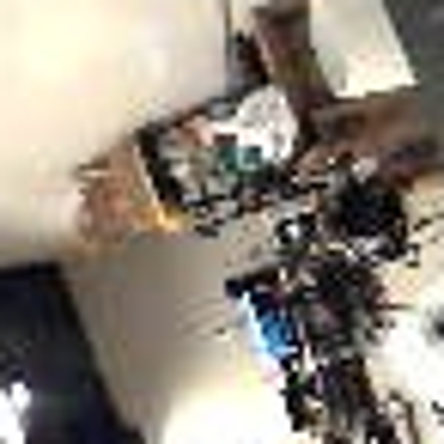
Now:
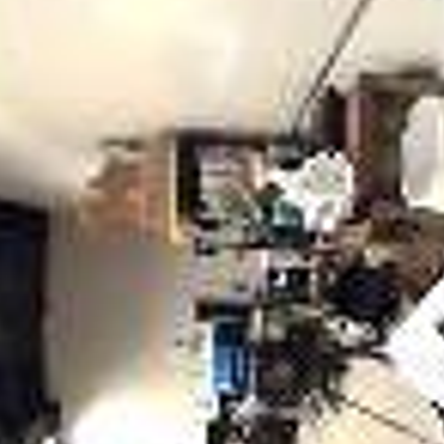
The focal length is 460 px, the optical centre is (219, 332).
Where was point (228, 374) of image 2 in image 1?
[279, 338]
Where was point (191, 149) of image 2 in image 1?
[151, 144]
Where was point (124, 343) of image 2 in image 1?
[175, 349]
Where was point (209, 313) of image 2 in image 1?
[240, 290]
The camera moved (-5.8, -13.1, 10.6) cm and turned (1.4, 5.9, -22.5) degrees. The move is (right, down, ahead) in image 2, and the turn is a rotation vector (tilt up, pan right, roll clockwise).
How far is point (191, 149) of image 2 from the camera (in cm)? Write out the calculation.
Same point in image 1: (151, 144)
Lens distortion: too large to triangulate
Depth ~ 218.1 cm
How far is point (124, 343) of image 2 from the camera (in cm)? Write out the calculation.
Same point in image 1: (175, 349)
Lens distortion: small
Without the rotation = (175, 349) rotated by (-1.4, -5.9, 22.5) degrees = (122, 333)
Disparity in y = 333 - 343 = -10 px
Pixels from centre = 333 - 332 = 1 px
Depth = (focal length * move down - pixels from centre * move ahead) / disparity = (460 * (-13.1) - 1 * 10.6) / (-10) = (-6026 - 10.6) / (-10) = -6036.6 / (-10) = 603.7 cm
